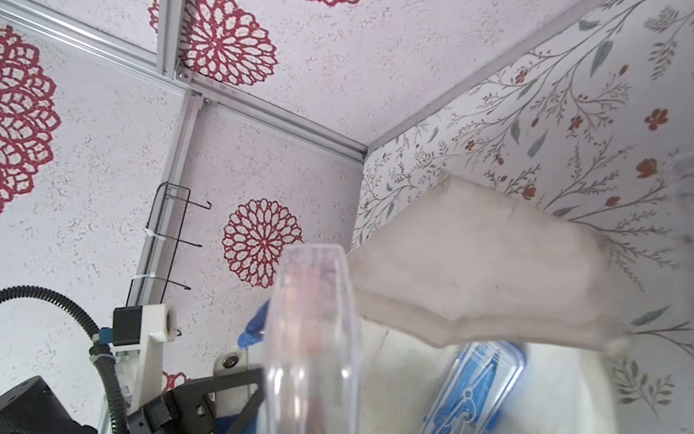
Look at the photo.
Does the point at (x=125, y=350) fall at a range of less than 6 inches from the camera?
no

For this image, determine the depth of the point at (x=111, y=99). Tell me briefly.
Roughly 25.5 inches.

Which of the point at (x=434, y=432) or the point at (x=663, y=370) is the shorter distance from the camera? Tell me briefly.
That would be the point at (x=663, y=370).

